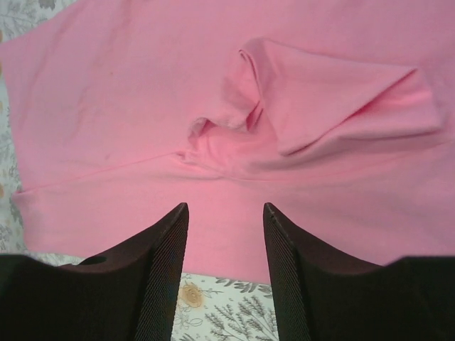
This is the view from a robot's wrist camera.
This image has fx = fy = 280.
In a straight line, how far is the pink cloth at pixel (x=311, y=106) from the fingertips?
11.1 cm

